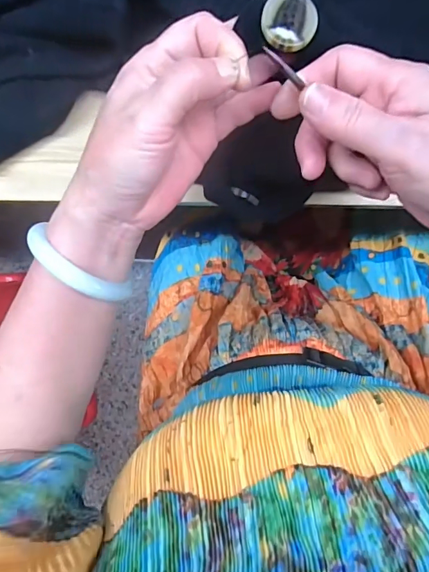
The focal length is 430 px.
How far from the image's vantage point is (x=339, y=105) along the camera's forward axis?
0.674 ft

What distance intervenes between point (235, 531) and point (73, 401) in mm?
146

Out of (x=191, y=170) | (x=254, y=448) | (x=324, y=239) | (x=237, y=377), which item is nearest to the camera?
(x=254, y=448)

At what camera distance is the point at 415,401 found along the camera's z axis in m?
0.247

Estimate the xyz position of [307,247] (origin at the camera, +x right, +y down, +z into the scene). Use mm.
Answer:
(165, -67, 792)

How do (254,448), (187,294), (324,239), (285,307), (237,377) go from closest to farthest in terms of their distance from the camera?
(254,448)
(237,377)
(187,294)
(285,307)
(324,239)

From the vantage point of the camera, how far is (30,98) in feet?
1.278

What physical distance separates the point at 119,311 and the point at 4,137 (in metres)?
0.752

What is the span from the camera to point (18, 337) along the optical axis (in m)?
0.259

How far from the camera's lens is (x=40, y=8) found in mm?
357

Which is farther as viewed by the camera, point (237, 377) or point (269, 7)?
point (237, 377)

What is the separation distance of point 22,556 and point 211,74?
0.761ft

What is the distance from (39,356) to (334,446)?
179mm

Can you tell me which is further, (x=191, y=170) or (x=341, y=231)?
(x=341, y=231)

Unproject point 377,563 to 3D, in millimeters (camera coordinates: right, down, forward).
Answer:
(71, 121, 183)

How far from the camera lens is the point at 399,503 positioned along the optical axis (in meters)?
0.201

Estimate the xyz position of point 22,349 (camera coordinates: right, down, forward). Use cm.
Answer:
(-11.7, 3.9, 25.9)

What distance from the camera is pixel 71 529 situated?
0.222 m

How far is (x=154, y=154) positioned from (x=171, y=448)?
0.154m

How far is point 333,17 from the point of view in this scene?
328 millimetres

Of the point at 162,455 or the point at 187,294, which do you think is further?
the point at 187,294

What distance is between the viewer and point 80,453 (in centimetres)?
25.1
